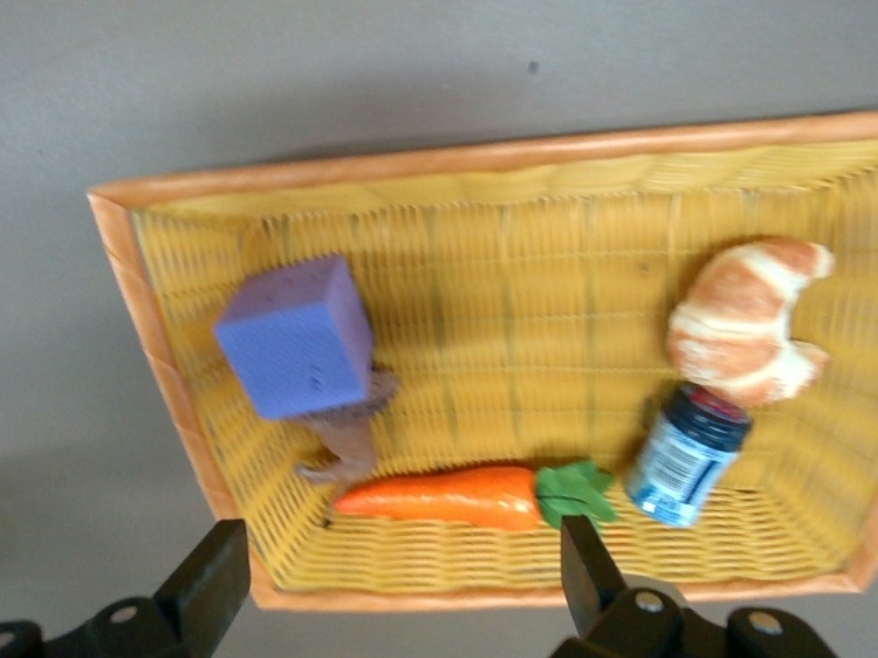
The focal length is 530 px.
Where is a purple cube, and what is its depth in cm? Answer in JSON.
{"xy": [294, 332], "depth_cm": 25.9}
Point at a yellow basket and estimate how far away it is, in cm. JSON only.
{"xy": [523, 267], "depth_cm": 30.7}
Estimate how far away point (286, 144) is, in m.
0.290
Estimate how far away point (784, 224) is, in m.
0.285
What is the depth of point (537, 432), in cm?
35.6
